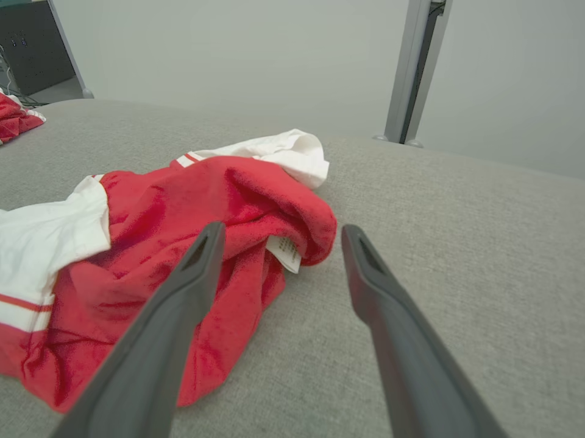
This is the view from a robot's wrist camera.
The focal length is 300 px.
the spot at pixel column 521, row 377 → the small white label at column 285, row 252 length - 13.3 cm
the small white label at column 285, row 252 z distance from camera - 16.4 cm
the spot at pixel column 264, row 348 to the spot at pixel column 220, row 184 straight line - 9.0 cm
depth of the spot at pixel column 574, row 290 - 18.4 cm
camera range to the spot at pixel column 99, row 247 - 16.4 cm
dist the spot at pixel column 298, row 35 to the spot at pixel column 99, row 247 - 58.8 cm
depth to the spot at pixel column 220, row 184 - 15.5 cm
